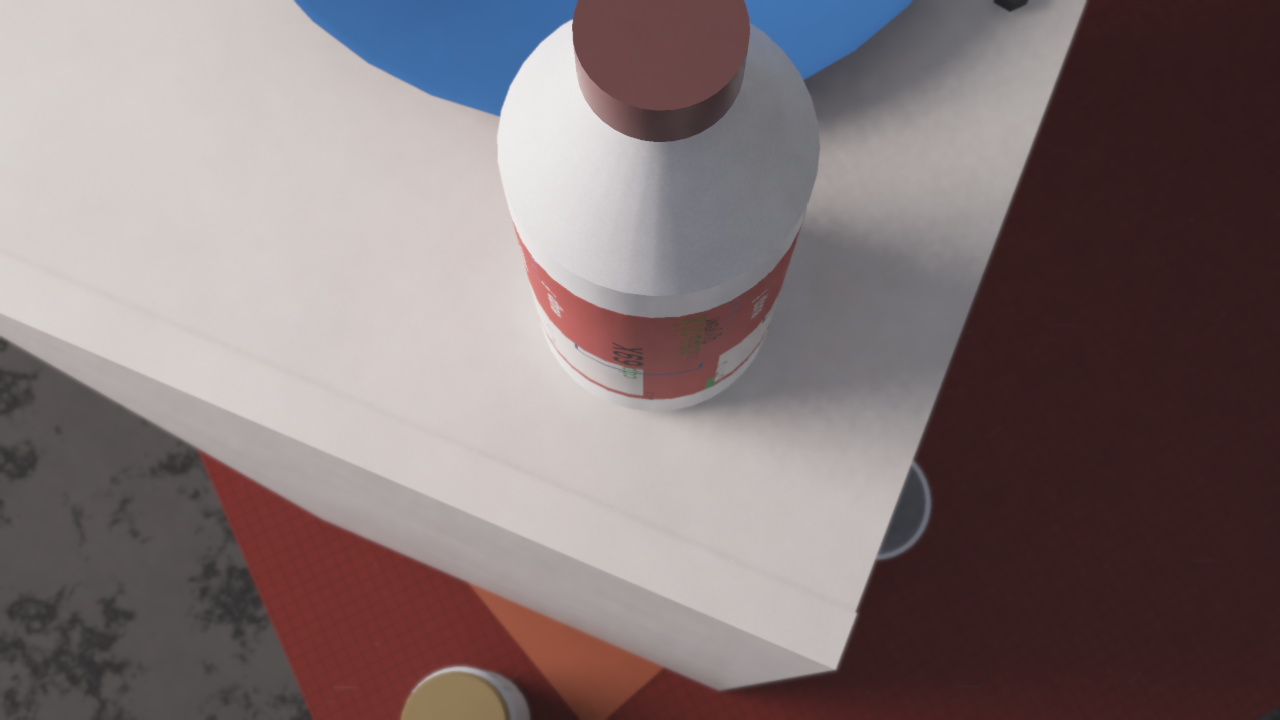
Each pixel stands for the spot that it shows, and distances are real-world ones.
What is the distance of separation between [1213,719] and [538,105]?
2.706 ft

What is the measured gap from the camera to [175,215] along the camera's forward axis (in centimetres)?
38.5

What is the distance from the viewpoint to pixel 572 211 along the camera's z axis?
0.258m

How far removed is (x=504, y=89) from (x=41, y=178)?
0.137m

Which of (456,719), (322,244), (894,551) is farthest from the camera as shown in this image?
(894,551)

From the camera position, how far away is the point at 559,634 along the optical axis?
0.929 m

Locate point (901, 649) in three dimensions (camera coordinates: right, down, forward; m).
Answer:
(0.179, 0.198, 0.927)

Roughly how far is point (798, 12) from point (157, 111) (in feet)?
0.615

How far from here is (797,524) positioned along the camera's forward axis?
0.362m

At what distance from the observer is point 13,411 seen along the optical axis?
5.641ft

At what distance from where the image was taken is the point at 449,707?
2.622 ft

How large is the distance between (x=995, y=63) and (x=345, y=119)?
0.624 ft

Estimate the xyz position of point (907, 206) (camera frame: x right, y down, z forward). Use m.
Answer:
(0.076, -0.044, 0.384)

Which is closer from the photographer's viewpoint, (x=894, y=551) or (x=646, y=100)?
(x=646, y=100)

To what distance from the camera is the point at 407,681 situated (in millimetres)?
923

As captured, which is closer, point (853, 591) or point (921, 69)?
point (853, 591)

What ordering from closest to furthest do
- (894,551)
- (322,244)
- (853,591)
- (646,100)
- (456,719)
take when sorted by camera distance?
(646,100)
(853,591)
(322,244)
(456,719)
(894,551)

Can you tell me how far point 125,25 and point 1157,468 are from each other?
30.75 inches

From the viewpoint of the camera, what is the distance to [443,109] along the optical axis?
39.3 centimetres

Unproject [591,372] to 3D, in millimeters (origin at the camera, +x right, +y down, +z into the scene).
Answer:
(-12, 3, 345)

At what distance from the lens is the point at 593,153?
247 millimetres

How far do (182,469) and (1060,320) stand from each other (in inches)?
45.19
